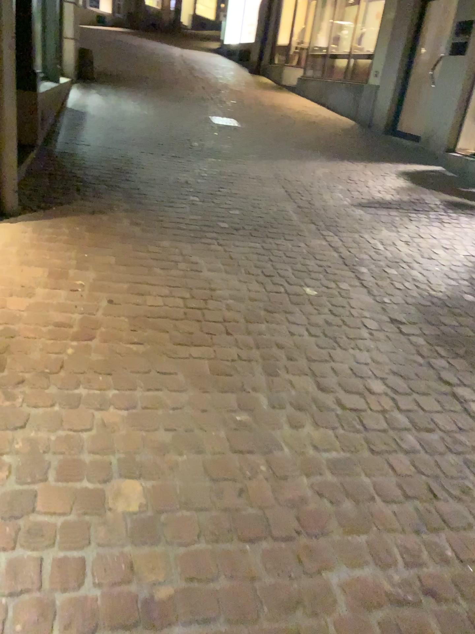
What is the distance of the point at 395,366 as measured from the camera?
244 cm

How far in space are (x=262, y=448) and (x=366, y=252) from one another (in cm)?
228

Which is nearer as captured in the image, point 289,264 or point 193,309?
point 193,309

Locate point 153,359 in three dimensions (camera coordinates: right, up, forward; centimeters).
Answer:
(-35, -20, 218)

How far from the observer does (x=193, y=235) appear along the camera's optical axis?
138 inches

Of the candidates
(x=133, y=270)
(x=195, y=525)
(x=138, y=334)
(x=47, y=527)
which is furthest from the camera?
(x=133, y=270)

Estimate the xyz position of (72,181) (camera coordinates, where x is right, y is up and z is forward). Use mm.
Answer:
(-1288, 1009, 4098)

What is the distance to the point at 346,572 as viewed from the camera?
56.7 inches

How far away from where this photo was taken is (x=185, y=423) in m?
1.87

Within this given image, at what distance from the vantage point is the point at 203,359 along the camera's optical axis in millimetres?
2246

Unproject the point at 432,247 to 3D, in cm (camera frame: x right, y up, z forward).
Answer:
(153, 49, 408)

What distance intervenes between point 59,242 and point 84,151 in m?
2.24

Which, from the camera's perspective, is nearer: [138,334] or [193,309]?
[138,334]

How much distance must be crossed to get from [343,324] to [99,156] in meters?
3.20

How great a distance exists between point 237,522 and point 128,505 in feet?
1.05

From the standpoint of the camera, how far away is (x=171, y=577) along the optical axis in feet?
4.40

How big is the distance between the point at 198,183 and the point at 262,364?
106 inches

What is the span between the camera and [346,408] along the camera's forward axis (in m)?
2.10

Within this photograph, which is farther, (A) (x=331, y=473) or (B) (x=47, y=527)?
(A) (x=331, y=473)

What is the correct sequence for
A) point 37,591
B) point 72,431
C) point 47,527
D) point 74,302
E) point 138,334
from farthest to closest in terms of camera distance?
point 74,302
point 138,334
point 72,431
point 47,527
point 37,591

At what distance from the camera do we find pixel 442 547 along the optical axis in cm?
157

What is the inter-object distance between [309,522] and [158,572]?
1.56 feet

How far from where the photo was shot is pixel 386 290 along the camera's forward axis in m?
3.21
